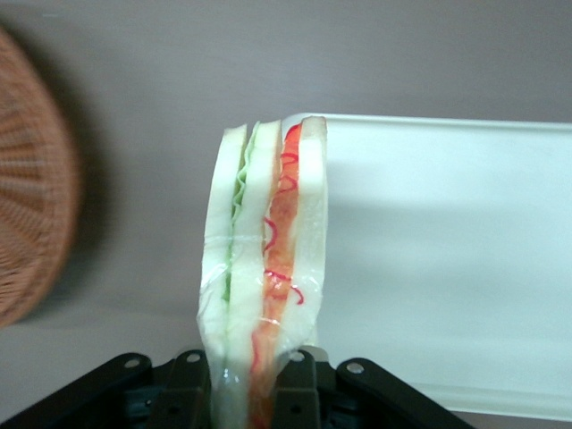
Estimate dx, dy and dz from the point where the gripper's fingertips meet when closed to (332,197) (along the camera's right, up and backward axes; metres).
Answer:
(0.050, 0.071, -0.138)

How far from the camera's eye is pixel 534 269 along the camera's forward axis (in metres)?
0.301

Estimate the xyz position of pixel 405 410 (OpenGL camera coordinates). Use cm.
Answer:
(3.1, -5.0, -9.0)

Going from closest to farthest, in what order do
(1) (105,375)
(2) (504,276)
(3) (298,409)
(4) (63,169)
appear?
(3) (298,409) < (1) (105,375) < (4) (63,169) < (2) (504,276)

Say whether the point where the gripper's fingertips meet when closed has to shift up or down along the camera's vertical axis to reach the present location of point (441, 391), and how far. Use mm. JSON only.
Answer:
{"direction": "down", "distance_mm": 114}

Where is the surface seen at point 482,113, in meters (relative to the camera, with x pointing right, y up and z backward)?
(0.157, 0.085, -0.279)

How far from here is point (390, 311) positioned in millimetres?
320

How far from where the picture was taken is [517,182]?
288 mm

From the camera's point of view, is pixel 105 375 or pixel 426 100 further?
pixel 426 100

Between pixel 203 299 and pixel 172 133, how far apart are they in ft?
0.714

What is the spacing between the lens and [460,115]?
11.06 inches

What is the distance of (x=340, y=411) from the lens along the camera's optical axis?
0.347 feet

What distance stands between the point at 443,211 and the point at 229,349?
245mm

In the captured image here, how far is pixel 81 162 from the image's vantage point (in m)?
0.309

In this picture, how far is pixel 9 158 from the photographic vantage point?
11.84 inches

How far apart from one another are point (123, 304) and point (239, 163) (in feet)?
0.840

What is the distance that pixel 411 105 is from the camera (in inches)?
11.11

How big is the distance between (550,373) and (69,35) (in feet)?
1.706

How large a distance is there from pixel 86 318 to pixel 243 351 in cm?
30.6

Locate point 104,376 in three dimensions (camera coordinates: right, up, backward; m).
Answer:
(-0.056, -0.048, -0.105)

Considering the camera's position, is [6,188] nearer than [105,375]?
No

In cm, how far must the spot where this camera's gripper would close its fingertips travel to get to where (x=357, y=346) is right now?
19.6

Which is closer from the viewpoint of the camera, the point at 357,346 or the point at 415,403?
the point at 415,403

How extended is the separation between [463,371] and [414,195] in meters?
0.178

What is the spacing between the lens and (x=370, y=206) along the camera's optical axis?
0.301m

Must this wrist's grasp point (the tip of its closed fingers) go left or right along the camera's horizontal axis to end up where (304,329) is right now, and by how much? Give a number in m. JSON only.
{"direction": "right", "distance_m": 0.017}

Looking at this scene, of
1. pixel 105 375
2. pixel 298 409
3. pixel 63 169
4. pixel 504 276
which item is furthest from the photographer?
pixel 504 276
